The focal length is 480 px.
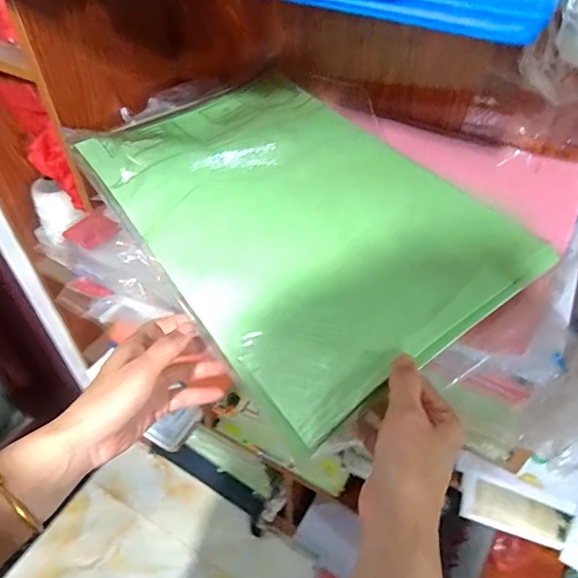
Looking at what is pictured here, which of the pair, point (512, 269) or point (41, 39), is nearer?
point (512, 269)

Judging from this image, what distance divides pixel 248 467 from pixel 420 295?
99.4 centimetres

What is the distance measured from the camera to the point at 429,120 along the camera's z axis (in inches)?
25.23

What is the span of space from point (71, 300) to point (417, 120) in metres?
0.554

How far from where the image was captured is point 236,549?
1.333 meters

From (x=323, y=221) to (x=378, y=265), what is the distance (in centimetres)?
7.5

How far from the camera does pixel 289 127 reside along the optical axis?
1.845ft

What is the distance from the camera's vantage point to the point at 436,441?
0.313 metres

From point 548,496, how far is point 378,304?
0.472 metres

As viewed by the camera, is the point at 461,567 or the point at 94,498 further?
the point at 94,498

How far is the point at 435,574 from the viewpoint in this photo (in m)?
0.271

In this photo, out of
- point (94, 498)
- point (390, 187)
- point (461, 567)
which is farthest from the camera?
point (94, 498)

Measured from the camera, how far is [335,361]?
1.246 ft

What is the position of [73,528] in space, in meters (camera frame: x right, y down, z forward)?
(-0.582, 0.648, 1.352)

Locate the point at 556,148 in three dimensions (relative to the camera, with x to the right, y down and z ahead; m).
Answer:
(0.328, -0.173, 0.572)

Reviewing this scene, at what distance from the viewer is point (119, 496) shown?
1.405 metres

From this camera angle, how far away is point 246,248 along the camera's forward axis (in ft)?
1.483

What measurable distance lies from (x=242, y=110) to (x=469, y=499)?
60.6 cm

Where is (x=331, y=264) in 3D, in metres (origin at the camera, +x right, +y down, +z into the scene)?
(0.039, -0.023, 0.439)

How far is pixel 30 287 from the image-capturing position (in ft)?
3.494

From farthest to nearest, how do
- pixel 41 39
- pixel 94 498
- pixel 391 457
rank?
pixel 94 498 > pixel 41 39 > pixel 391 457

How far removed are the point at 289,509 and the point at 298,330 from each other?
96.5cm

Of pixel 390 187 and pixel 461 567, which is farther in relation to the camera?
pixel 461 567
